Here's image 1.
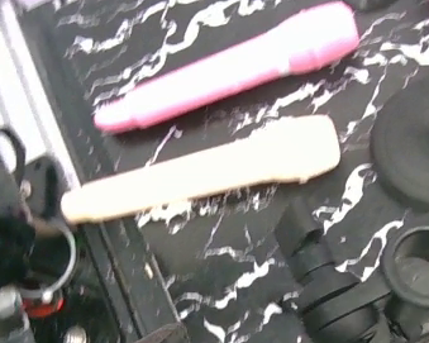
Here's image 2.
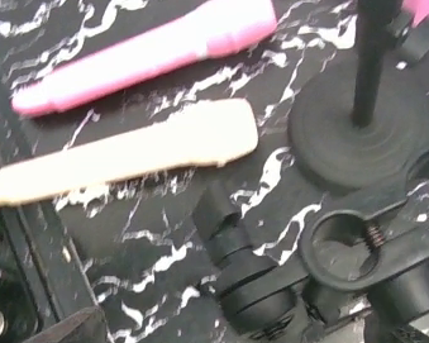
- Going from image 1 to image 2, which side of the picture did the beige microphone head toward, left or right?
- Left.
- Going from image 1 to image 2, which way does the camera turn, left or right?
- Right.
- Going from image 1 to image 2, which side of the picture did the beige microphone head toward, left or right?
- Left.
